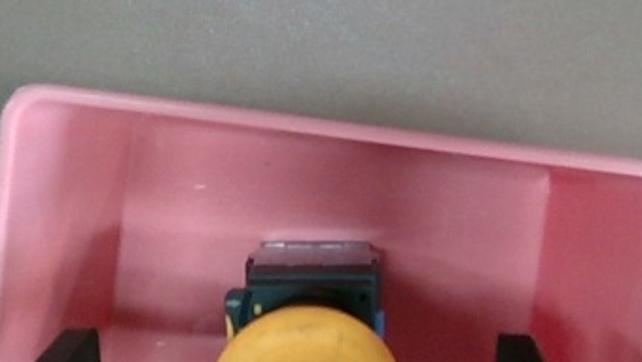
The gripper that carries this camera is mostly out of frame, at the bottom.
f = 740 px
With depth held fixed, what translation aligns the gripper with the pink tray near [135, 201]?
(A) left: 54 millimeters, up: 20 millimeters
(B) right: 54 millimeters, up: 20 millimeters
Answer: A
Going 100 millimeters along the direction the fingers point: short of the pink tray still?
(A) Yes
(B) No
Answer: B
